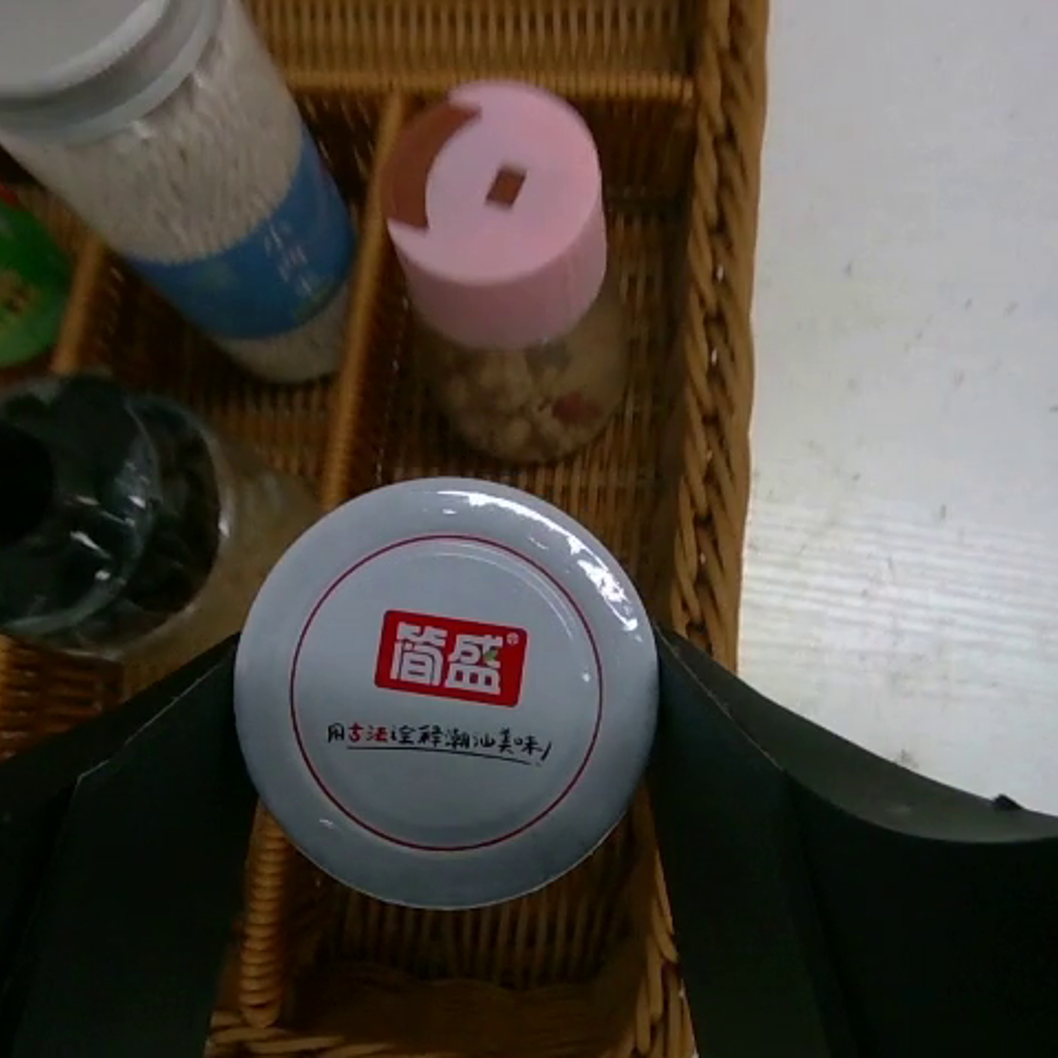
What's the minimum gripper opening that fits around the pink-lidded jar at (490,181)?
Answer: About 0.044 m.
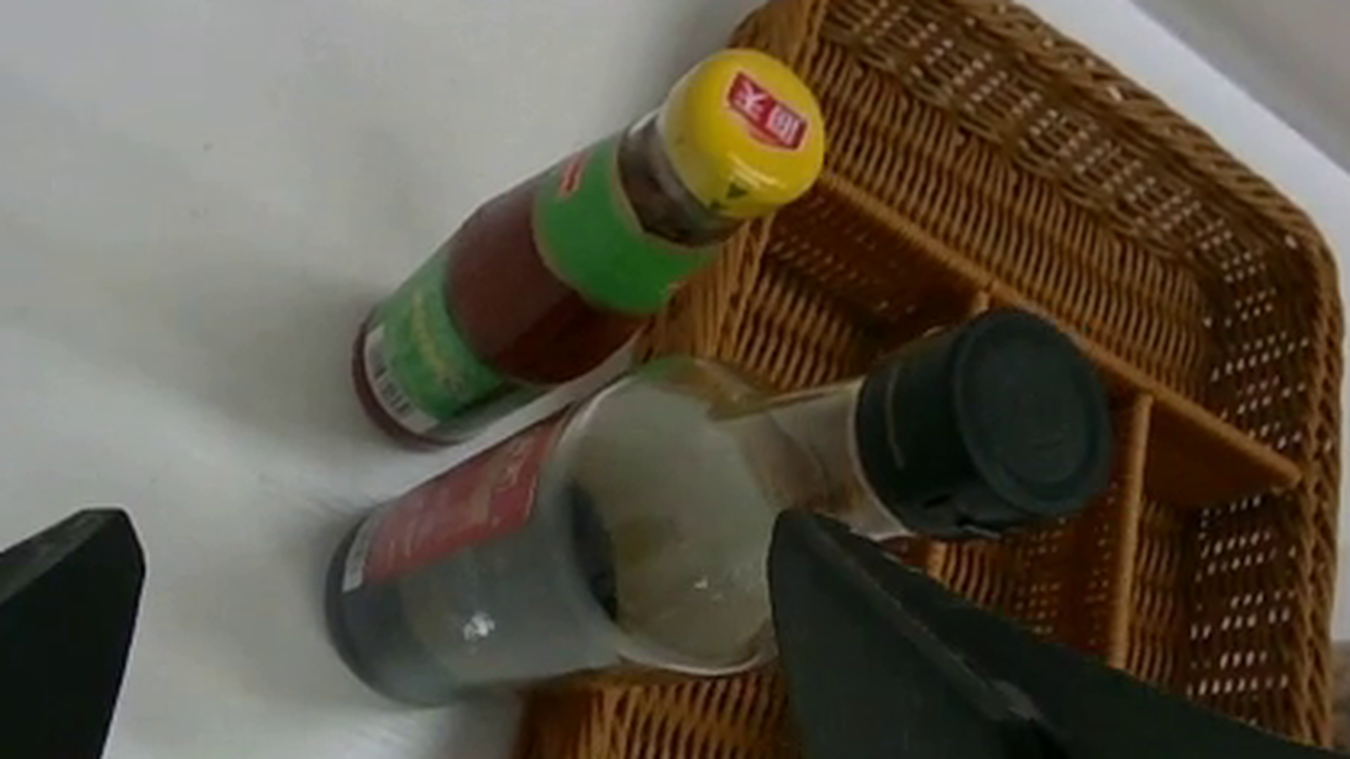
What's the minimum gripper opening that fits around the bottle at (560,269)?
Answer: About 0.043 m.
